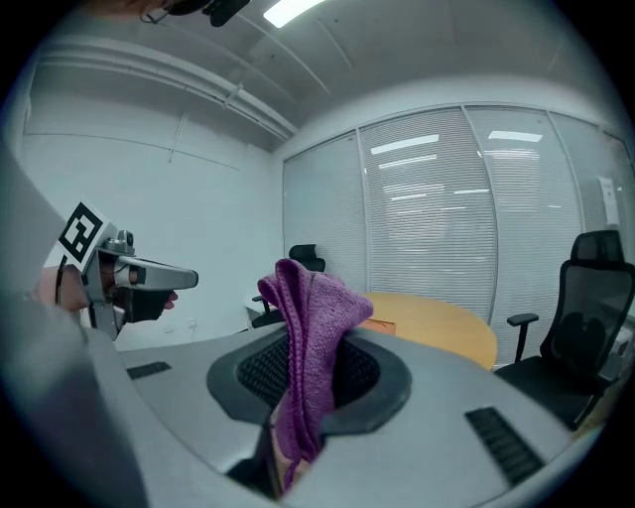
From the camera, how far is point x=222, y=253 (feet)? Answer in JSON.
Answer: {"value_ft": 5.2}
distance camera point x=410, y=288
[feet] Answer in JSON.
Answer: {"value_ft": 3.8}
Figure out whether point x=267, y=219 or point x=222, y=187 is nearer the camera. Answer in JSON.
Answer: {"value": "point x=222, y=187"}
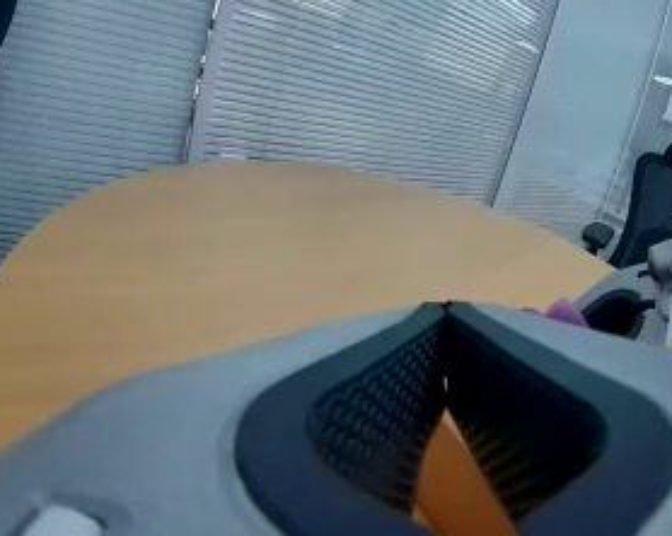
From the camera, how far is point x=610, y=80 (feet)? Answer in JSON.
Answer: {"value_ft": 4.3}
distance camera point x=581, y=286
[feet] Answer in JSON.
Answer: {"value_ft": 2.0}
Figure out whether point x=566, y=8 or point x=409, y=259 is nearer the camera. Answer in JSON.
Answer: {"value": "point x=409, y=259"}
